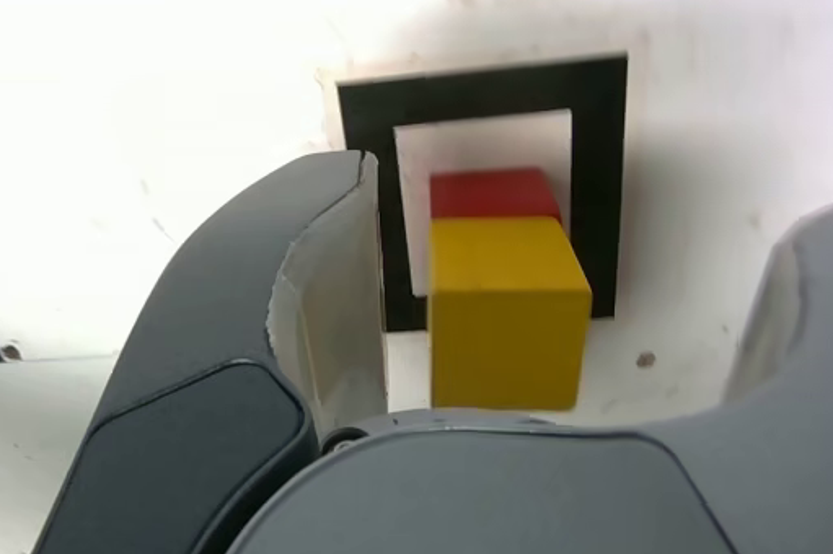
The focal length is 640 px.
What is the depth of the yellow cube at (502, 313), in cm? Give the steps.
Physical size ≈ 4.1 cm
Edge pixels: (429, 313), (589, 313)
Apparent size = 589 - 429 = 160 px
Depth = focal length * physical size / apparent size = 640 * 4.1 / 160 = 16.4 cm
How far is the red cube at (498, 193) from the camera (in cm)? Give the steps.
Physical size ≈ 4.1 cm
Edge pixels: (430, 192), (554, 194)
Apparent size = sqrt((554 - 430)^2 + (194 - 192)^2) = 124 px
Depth = focal length * physical size / apparent size = 640 * 4.1 / 124 = 21.2 cm
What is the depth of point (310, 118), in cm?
22.5
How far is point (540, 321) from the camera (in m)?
0.165
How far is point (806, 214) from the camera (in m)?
0.230
